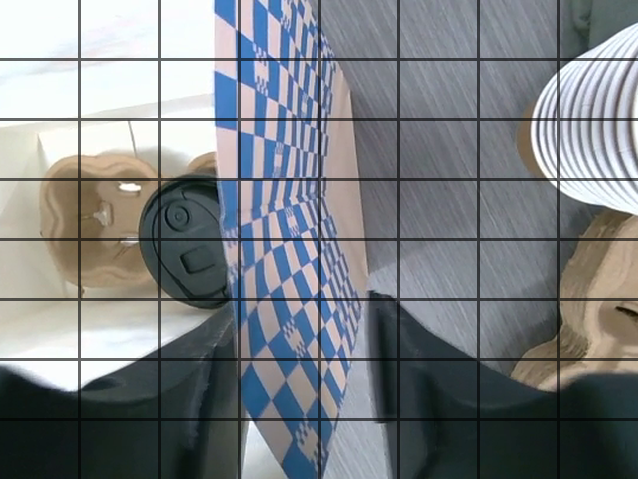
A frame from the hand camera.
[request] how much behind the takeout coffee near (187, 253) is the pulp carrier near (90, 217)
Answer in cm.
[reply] Looks like 10.7 centimeters.
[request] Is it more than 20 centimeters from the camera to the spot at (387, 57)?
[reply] Yes
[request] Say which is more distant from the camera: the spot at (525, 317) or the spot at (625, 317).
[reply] I think the spot at (525, 317).
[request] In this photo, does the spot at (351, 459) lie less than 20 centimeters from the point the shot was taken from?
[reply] No
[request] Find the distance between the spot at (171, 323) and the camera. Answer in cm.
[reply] The spot at (171, 323) sits about 29.6 centimeters away.
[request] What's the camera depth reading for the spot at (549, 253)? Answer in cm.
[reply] About 36.1 centimeters from the camera.
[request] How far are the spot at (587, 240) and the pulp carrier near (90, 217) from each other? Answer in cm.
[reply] Just about 38.5 centimeters.
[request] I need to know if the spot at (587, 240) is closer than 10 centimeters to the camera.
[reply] No
